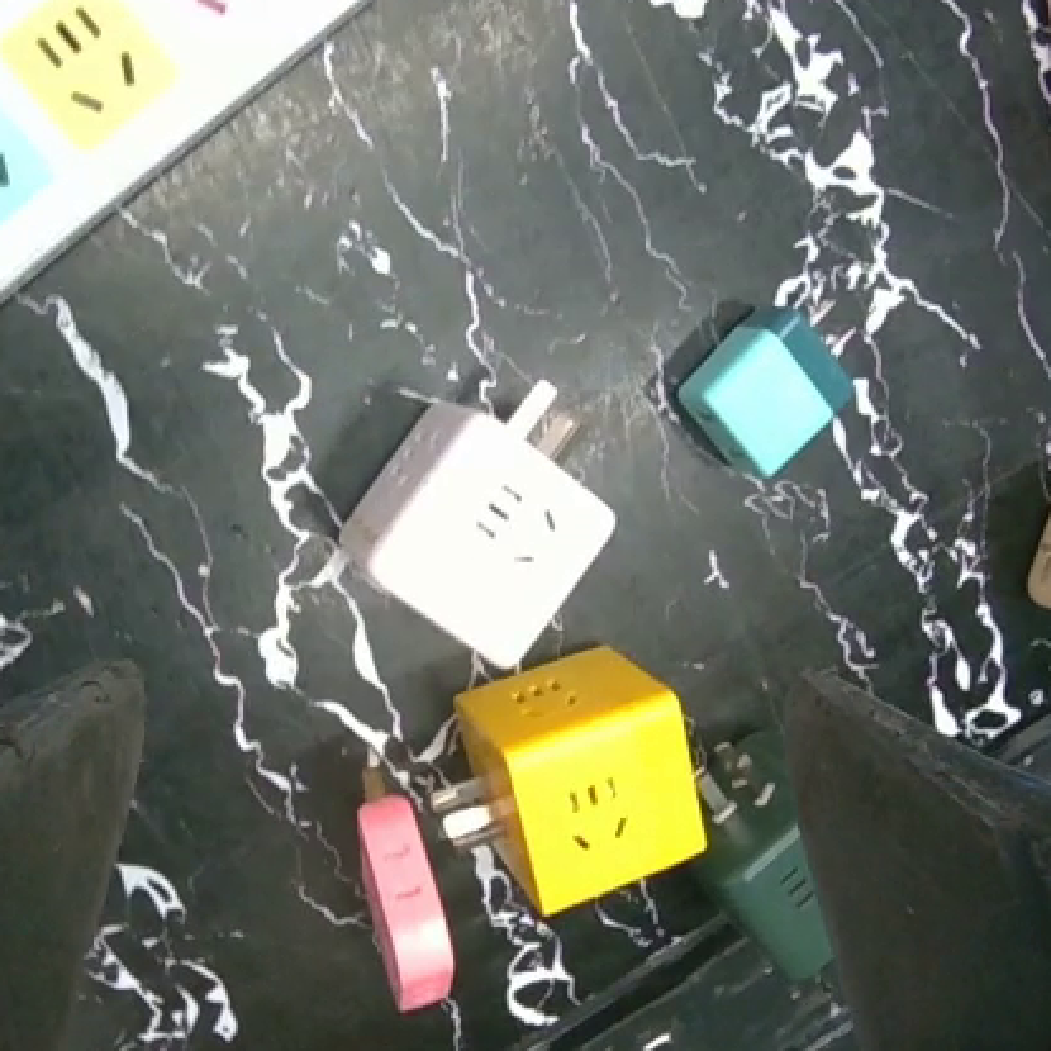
Query: To tow the pink plug located at (x=393, y=847) farther from the teal plug located at (x=766, y=391), which way should the robot drag it, left or right?
Result: left
Query: With x increasing toward the image's left edge, which of the teal plug located at (x=766, y=391) or the white plug located at (x=474, y=538) has the larger x?
Result: the white plug
Query: Cropping away the lower part of the picture bit by bit, which of the pink plug located at (x=393, y=847) or the white plug located at (x=474, y=538) is the last to remain?
Result: the white plug
